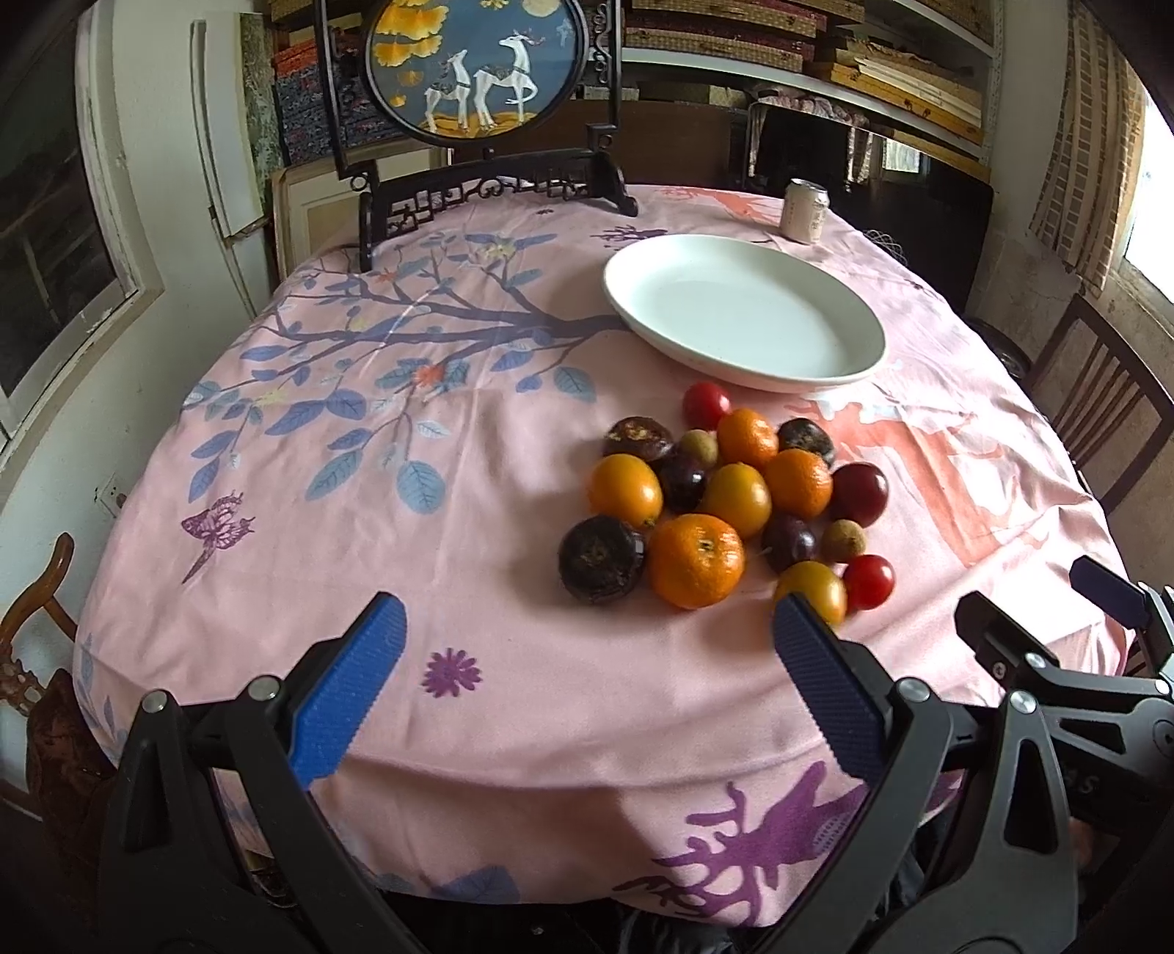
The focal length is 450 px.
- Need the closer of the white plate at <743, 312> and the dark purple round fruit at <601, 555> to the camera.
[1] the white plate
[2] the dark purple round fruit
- 2
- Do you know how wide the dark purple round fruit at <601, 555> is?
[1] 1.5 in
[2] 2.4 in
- 1
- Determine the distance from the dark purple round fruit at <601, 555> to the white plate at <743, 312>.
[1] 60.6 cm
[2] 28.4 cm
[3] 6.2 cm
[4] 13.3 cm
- 2
